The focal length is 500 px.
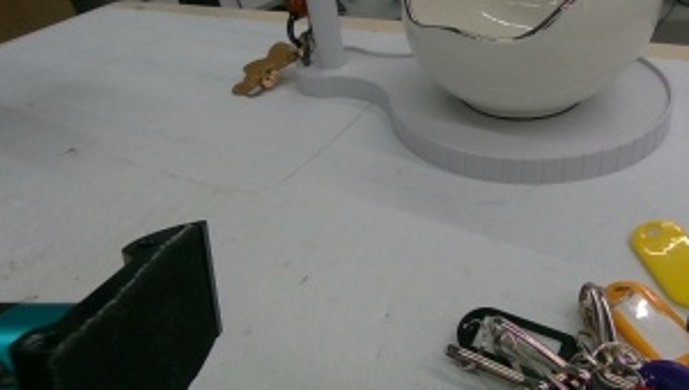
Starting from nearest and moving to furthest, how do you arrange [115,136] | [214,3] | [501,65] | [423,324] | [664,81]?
[423,324] < [501,65] < [664,81] < [115,136] < [214,3]

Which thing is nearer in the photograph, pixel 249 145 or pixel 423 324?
pixel 423 324

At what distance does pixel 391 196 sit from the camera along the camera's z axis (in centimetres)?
25.8

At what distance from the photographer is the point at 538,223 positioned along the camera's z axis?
22.3cm

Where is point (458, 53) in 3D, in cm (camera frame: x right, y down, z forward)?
(5.5, -6.8, 24.0)

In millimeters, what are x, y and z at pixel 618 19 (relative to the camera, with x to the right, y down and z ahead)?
(123, -79, 215)

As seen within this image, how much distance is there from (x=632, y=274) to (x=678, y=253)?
22mm

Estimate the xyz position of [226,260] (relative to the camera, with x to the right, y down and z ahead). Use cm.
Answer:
(-5.5, 3.1, 24.0)

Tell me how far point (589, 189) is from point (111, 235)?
24.4cm

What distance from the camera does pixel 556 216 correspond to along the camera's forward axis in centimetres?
22.4

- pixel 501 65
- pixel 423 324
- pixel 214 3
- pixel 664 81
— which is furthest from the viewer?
pixel 214 3

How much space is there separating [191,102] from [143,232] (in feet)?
0.499

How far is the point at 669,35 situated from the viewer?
1791mm

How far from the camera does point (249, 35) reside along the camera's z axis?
0.496m

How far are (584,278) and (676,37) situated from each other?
2.040 meters

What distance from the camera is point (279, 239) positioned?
24.6 centimetres

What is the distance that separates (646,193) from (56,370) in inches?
9.68

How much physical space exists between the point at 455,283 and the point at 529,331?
4.0cm

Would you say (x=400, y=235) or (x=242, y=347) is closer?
(x=242, y=347)

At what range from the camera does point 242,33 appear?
1.663ft

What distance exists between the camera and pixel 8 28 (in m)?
1.783

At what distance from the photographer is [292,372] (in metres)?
0.183

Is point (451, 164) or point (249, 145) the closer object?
point (451, 164)
